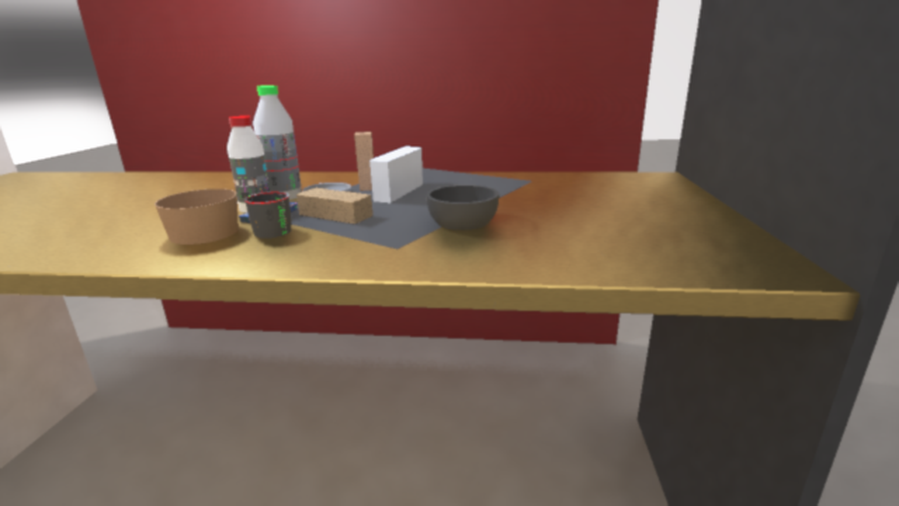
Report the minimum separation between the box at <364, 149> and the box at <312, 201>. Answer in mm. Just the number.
111
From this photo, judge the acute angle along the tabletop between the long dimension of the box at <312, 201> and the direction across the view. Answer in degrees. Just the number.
28
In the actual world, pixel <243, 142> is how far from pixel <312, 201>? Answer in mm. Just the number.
137
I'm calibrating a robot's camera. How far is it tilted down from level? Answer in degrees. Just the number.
22
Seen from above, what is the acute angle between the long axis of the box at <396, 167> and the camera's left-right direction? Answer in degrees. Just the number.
69
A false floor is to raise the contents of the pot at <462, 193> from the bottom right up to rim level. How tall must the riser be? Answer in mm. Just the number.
33
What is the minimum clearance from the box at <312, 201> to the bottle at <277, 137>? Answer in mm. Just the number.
84
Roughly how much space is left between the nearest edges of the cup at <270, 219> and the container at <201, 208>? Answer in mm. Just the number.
18
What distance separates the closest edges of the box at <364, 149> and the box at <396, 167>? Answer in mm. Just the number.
34
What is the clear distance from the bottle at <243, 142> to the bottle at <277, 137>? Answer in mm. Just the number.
20
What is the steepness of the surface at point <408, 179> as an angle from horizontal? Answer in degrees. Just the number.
90
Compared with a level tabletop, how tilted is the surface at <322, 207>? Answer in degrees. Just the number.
90
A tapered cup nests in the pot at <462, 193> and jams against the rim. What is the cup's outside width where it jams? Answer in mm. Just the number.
90
